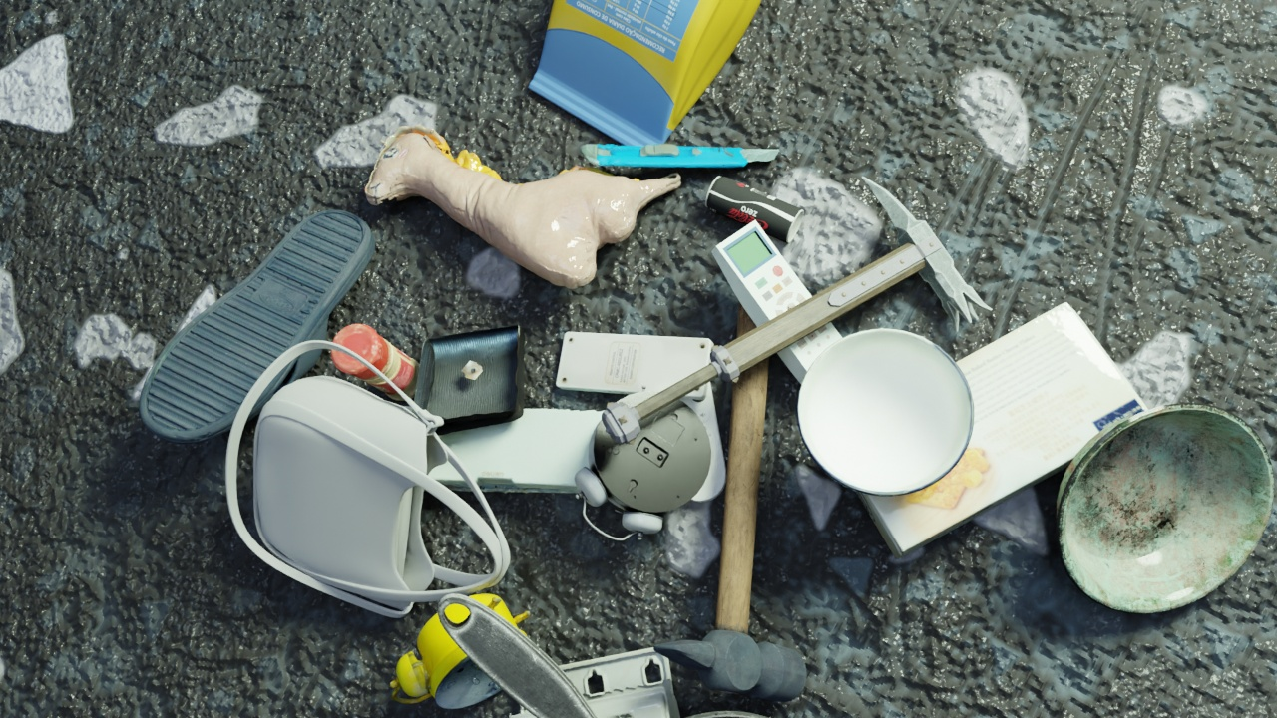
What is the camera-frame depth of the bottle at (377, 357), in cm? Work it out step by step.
Edge pixels: (333, 339), (414, 381)
Actual span across the view ≈ 7.8 cm
Apparent span = √((414 − 333)² + (381 − 339)²) = 91 px
Focal length ≈ 920 px
Depth = focal length × actual span ÷ apparent span = 920 × 7.8 ÷ 91 = 78.9 cm
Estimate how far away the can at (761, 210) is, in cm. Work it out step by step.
Edge pixels: (708, 189), (795, 226)
Actual span across the view ≈ 8.2 cm
Apparent span = √((795 − 708)² + (226 − 189)²) = 95 px
Depth = focal length × actual span ÷ apparent span = 920 × 8.2 ÷ 95 = 79.4 cm
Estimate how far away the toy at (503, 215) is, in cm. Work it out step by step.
Edge pixels: (367, 181), (633, 231)
Actual span across the view ≈ 24.7 cm
Apparent span = √((633 − 367)² + (231 − 181)²) = 271 px
Depth = focal length × actual span ÷ apparent span = 920 × 24.7 ÷ 271 = 83.9 cm
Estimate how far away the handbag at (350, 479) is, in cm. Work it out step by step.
Edge pixels: (252, 386), (496, 584)
Actual span across the view ≈ 24.7 cm
Apparent span = √((496 − 252)² + (584 − 386)²) = 314 px
Depth = focal length × actual span ÷ apparent span = 920 × 24.7 ÷ 314 = 72.4 cm
